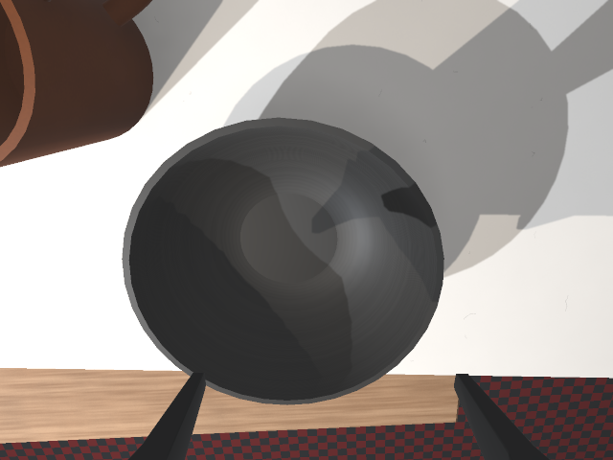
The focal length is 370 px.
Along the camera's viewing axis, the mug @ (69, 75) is 12 cm out.
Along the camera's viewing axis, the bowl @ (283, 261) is 21 cm out.
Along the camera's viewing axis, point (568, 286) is 22 cm out.
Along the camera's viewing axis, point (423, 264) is 17 cm out.
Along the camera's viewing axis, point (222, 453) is 141 cm out.
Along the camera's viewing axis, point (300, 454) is 141 cm out.
